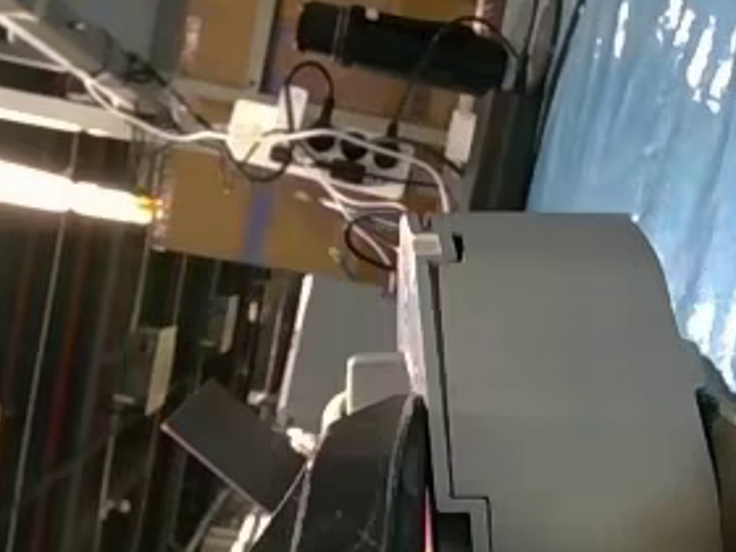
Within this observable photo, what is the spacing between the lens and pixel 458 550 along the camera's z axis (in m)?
0.083

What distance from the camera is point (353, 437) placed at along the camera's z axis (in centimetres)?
8.5

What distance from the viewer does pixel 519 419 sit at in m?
0.089

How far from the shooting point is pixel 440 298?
0.331 feet

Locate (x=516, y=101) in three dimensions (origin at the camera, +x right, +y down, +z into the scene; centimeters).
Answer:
(13.6, -15.7, 93.7)

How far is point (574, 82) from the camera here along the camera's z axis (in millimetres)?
810

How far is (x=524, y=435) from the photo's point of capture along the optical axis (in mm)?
88

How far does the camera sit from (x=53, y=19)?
80.6 centimetres

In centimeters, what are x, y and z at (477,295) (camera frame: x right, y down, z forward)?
(1.1, 0.2, 10.1)

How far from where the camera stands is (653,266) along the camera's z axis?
0.105 m

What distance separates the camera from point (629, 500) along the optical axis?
0.277ft

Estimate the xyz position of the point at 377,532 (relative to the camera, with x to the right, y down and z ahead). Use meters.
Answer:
(0.001, 0.018, 0.072)

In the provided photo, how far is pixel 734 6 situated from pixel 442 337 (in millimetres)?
392

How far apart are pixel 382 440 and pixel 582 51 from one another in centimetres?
76.7

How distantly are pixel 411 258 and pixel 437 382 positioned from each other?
2.0 cm
